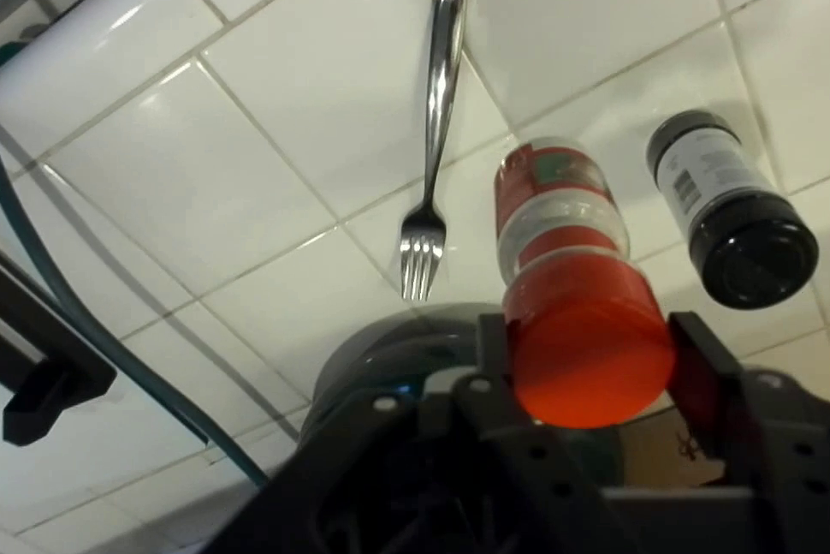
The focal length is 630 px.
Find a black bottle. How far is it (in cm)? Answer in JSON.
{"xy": [730, 208], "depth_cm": 24.5}
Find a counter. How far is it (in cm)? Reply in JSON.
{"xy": [311, 65], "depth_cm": 29.9}
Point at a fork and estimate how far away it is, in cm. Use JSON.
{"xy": [439, 109], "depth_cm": 30.4}
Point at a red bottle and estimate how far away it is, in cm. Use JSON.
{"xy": [566, 219], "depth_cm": 18.6}
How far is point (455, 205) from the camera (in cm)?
34.7
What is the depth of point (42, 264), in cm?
32.0
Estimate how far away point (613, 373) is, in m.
0.155
